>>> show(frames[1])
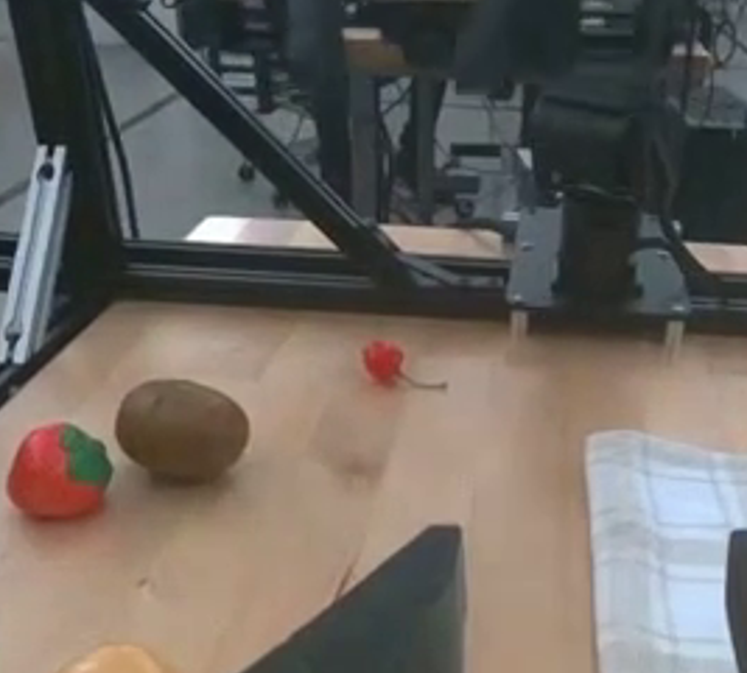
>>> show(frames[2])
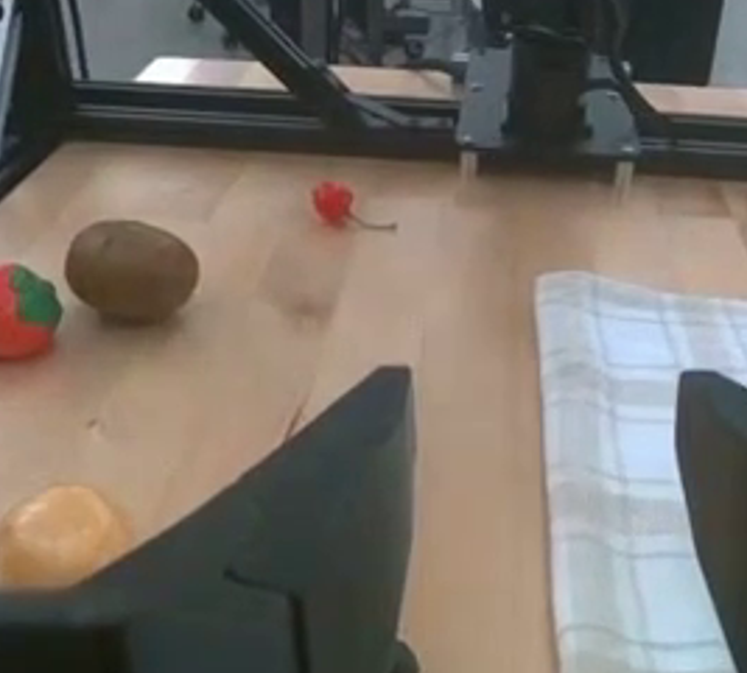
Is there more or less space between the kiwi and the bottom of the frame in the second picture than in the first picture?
more
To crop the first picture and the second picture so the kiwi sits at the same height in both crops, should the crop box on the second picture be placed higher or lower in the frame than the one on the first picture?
higher
